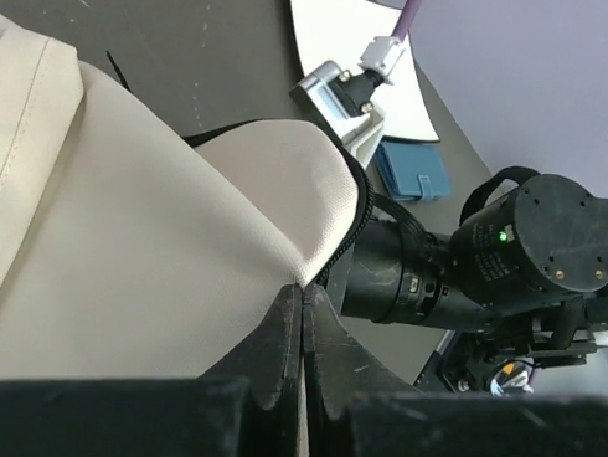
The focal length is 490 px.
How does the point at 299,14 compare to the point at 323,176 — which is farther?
the point at 299,14

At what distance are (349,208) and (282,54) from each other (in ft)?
1.457

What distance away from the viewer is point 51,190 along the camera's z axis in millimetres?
246

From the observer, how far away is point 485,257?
0.231 meters

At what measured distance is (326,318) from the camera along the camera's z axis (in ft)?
0.371

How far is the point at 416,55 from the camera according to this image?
76.9 centimetres

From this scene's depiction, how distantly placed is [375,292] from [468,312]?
5.7cm

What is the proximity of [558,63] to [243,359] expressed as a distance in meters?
0.731

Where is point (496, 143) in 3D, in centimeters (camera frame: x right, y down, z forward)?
(30.9, -13.6, 77.9)

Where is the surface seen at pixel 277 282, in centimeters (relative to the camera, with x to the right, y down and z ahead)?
(-0.9, 1.7, 15.5)

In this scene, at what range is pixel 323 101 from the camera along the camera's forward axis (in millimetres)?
249

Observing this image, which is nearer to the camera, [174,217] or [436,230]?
[174,217]

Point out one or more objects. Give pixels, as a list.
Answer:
- bag [84, 248]

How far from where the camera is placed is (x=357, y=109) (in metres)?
0.254

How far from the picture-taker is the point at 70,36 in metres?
0.411

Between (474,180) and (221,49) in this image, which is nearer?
(221,49)

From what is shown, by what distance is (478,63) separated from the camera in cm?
72.8

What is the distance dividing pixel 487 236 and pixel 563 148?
1.954 feet
